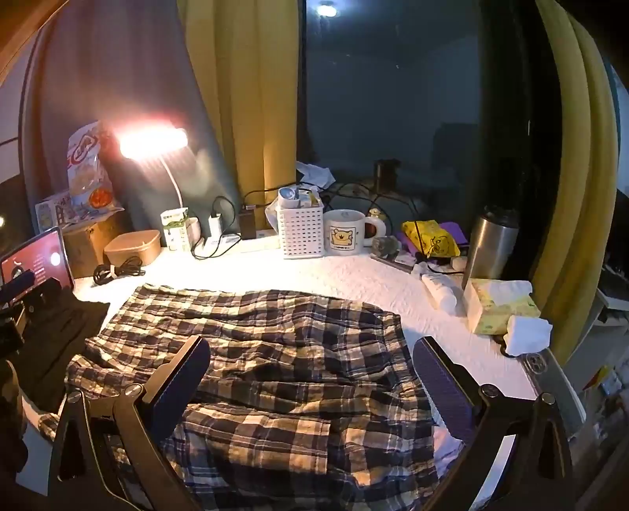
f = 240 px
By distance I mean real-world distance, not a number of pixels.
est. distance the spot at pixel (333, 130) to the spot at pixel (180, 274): 50.2 cm
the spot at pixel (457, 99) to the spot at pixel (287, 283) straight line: 76.6 cm
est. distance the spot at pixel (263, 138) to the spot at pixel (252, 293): 33.3 cm
